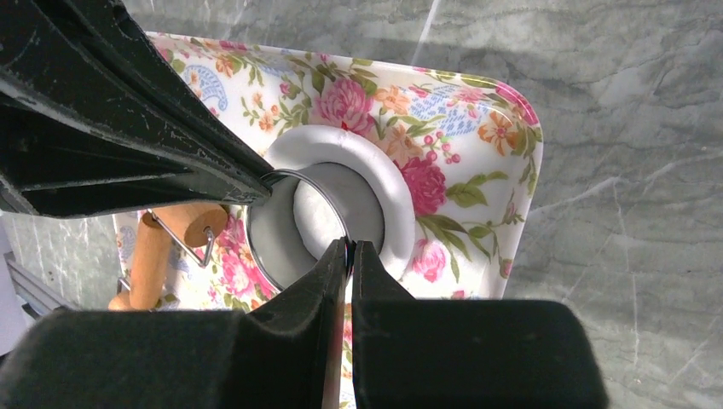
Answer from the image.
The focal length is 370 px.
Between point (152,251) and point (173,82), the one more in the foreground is point (173,82).
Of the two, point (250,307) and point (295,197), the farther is point (250,307).
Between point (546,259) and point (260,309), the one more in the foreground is point (260,309).
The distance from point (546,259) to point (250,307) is 190 mm.
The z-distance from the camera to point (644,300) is 125 mm.
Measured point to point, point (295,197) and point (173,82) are 74 mm apart.
